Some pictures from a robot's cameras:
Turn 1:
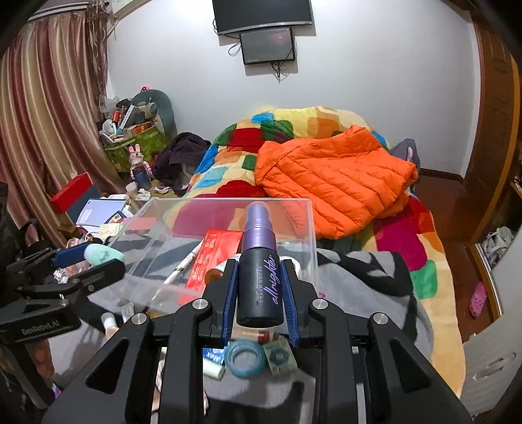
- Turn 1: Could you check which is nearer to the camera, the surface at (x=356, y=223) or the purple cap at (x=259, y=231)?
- the purple cap at (x=259, y=231)
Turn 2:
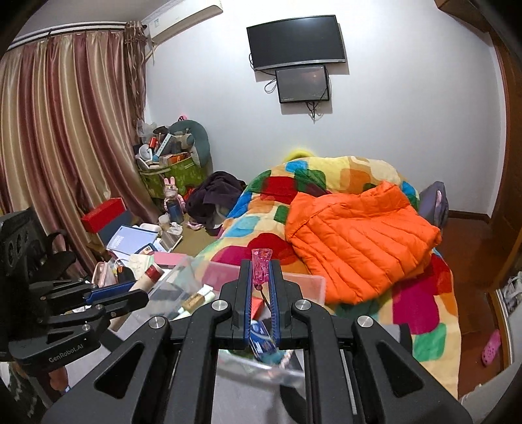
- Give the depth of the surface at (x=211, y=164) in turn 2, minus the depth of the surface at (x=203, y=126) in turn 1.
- 0.286 metres
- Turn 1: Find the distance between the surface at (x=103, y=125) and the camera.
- roughly 1.405 metres
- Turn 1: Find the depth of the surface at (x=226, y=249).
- roughly 0.268 metres
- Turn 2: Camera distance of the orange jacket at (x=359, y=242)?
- roughly 0.461 metres
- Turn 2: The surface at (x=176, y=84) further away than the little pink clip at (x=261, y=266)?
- yes
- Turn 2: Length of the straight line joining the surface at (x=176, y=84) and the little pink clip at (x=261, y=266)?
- roughly 2.175 metres
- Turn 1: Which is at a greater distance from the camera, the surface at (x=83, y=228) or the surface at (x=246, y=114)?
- the surface at (x=246, y=114)
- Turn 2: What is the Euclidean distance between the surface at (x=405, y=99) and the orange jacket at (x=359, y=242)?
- roughly 1.435 metres
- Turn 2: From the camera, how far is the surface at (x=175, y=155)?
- roughly 1.678 metres
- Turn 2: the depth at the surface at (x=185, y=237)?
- roughly 1.030 metres
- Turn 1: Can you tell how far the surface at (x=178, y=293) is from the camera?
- roughly 0.165 metres
